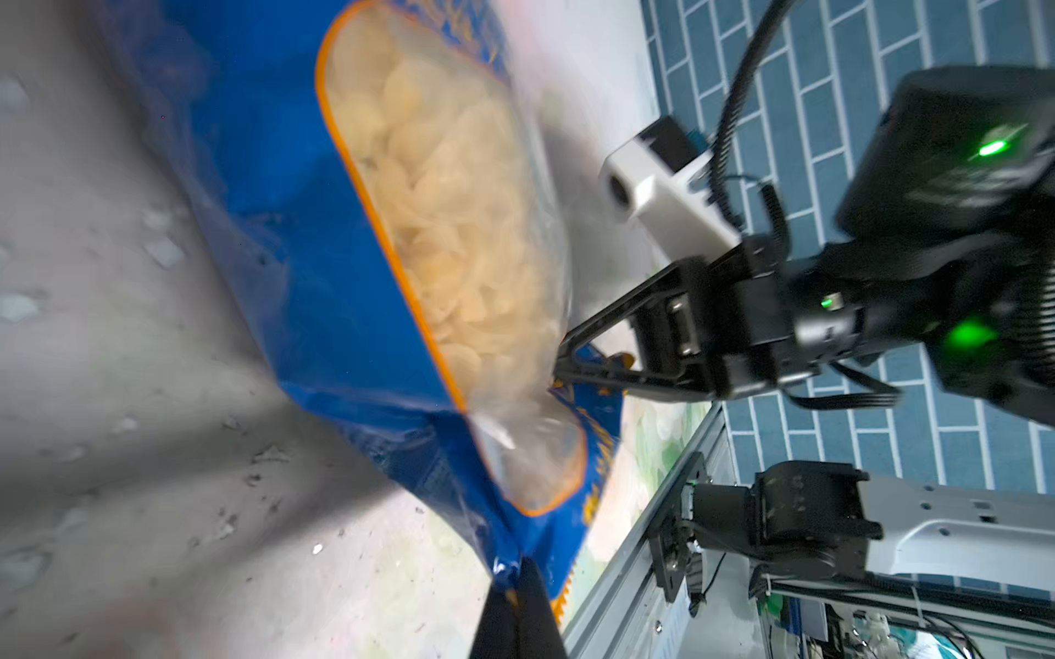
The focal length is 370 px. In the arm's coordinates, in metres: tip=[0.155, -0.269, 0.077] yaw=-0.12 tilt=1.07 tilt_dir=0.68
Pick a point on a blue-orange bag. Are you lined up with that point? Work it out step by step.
Blue-orange bag: at (346, 140)
Where the gripper would land if it went straight down: (358, 536)
Gap right in the picture: about -0.050 m
Gap up in the picture: about 0.087 m
Picture right, in the arm's axes = (cos(yaw), sin(yaw)) = (cos(-0.12), sin(-0.12)) = (0.993, -0.120)
Picture up, in the arm's axes = (-sin(yaw), cos(yaw)) = (0.120, 0.993)
Move = gap right * picture right + gap up * picture up = -0.050 * (0.993, -0.120) + 0.087 * (0.120, 0.993) = (-0.039, 0.092) m
New position = tip + move = (0.155, -0.269) + (-0.039, 0.092) = (0.116, -0.177) m
Length of the move = sqrt((-0.039)^2 + 0.092^2) = 0.100 m
Lined up (within 0.02 m)? 0.100 >= 0.02, so no
